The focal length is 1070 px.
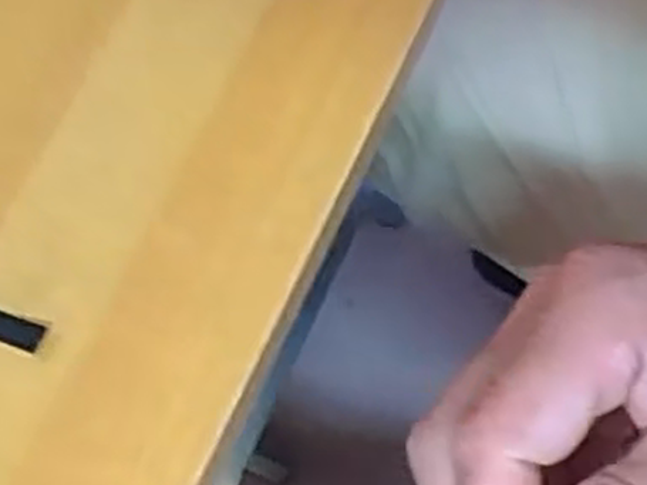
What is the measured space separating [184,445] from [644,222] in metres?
0.20

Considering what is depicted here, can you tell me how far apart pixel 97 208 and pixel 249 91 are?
61 mm

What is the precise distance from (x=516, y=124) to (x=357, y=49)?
0.09m

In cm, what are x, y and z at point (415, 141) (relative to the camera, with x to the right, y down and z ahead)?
(3.9, -4.3, 45.3)

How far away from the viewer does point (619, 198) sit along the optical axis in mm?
415

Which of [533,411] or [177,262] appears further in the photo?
[177,262]

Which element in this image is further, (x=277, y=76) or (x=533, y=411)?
(x=277, y=76)

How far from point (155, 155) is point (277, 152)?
4.0 centimetres

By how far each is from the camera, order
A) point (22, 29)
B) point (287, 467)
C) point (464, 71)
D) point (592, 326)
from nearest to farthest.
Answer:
point (592, 326) → point (22, 29) → point (464, 71) → point (287, 467)

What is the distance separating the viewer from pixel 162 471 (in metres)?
0.33

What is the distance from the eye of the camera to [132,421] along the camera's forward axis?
1.091ft

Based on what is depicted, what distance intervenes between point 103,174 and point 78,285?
0.122 feet

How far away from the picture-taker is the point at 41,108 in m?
0.37

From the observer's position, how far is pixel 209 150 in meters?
0.35

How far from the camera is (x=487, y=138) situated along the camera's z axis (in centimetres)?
43.0

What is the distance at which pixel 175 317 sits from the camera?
0.34 m

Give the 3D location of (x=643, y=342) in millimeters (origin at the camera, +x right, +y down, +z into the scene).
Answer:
(67, 21, 219)

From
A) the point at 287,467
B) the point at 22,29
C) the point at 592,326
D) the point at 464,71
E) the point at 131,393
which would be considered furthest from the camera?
the point at 287,467

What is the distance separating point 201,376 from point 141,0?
0.443ft

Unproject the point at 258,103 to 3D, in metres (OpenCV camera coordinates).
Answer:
(-0.021, -0.045, 0.359)

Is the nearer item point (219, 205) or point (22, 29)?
point (219, 205)

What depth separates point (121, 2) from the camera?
38.3cm

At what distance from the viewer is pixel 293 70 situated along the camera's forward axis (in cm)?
36.2
